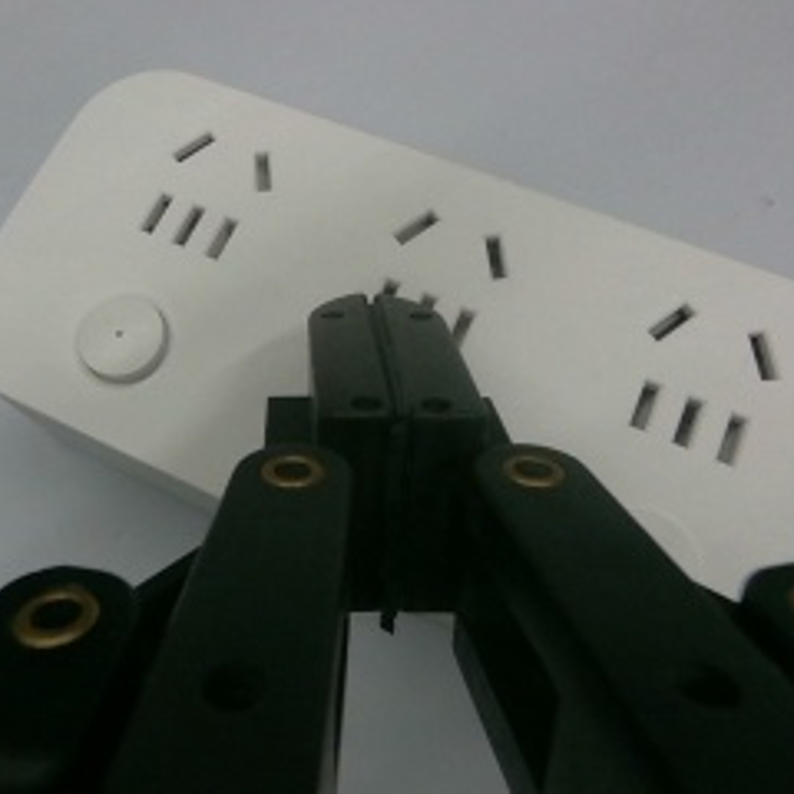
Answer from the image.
Q: To keep the round button at [120, 335] in the shot while discarding one half, right or left, which half goes?
A: right
Q: If this photo were mirrored side-to-side, on which side of centre would the round button at [120, 335] be: left or right?
A: right
